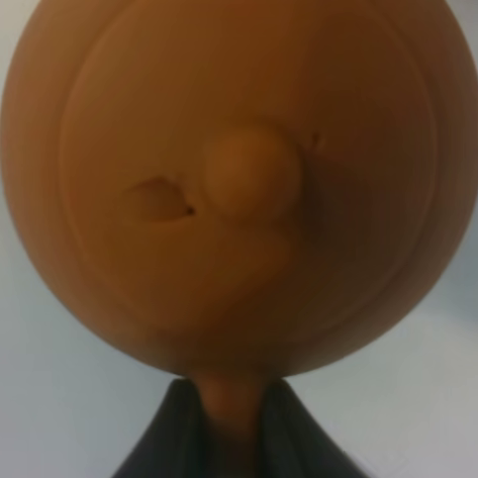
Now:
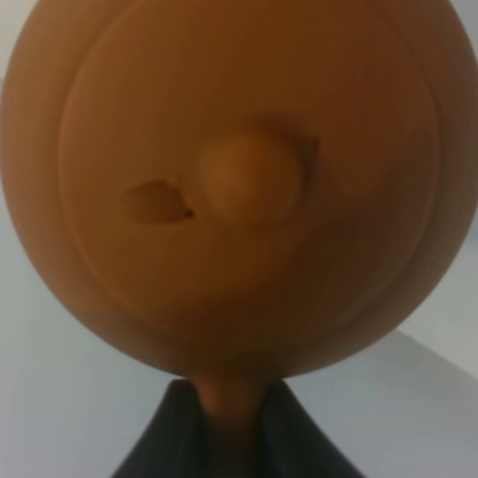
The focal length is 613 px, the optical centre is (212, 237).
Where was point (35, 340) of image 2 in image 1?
out of view
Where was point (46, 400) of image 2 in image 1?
out of view
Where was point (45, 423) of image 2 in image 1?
out of view
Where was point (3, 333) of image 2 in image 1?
out of view
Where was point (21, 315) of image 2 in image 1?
out of view
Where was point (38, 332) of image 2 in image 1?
out of view
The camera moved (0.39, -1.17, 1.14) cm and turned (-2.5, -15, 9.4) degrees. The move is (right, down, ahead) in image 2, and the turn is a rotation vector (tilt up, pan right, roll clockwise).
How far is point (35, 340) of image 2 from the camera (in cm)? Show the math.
In image 1: out of view, so can't triangulate
Depth ≈ 32.9 cm
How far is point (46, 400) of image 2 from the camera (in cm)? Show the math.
In image 1: out of view, so can't triangulate
Depth ≈ 32.6 cm
